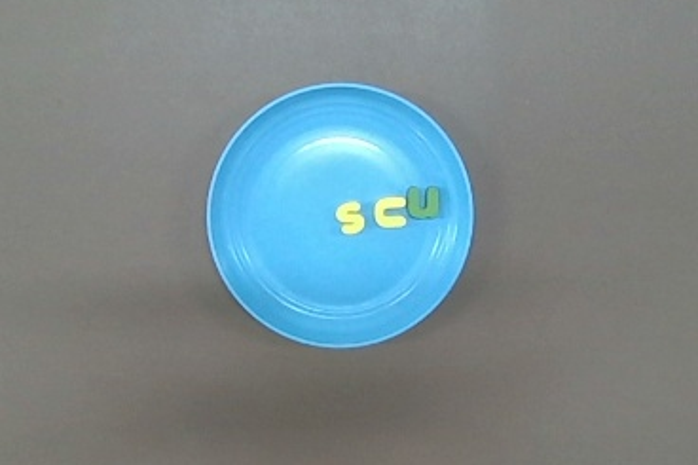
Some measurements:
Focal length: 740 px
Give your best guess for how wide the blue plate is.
19.8 centimetres
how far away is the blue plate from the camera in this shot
56.4 centimetres
